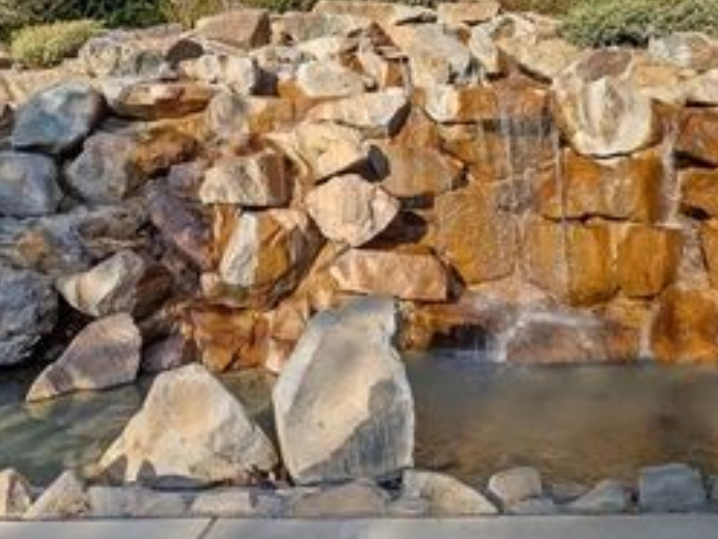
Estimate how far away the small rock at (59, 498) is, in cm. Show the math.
Opposite edges: (26, 519), (75, 472)
Actual size ≈ 30.8 cm
Apparent size = √((75 − 26)² + (519 − 472)²) = 68 px
Focal length ≈ 890 px
Distance = focal length × actual size / apparent size = 890 × 30.8 / 68 = 403.1 cm
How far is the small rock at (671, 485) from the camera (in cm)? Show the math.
Opposite edges: (636, 487), (706, 487)
Actual size ≈ 32.7 cm
Apparent size = 706 − 636 = 70 px
Distance = focal length × actual size / apparent size = 890 × 32.7 / 70 = 415.8 cm
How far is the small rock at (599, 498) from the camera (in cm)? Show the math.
Opposite edges: (568, 505), (631, 503)
Actual size ≈ 29.8 cm
Apparent size = √((631 − 568)² + (505 − 503)²) = 63 px
Distance = focal length × actual size / apparent size = 890 × 29.8 / 63 = 421.0 cm
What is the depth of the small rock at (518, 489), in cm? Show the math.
Opposite edges: (486, 486), (544, 486)
Actual size ≈ 28.7 cm
Apparent size = 544 − 486 = 58 px
Distance = focal length × actual size / apparent size = 890 × 28.7 / 58 = 440.4 cm
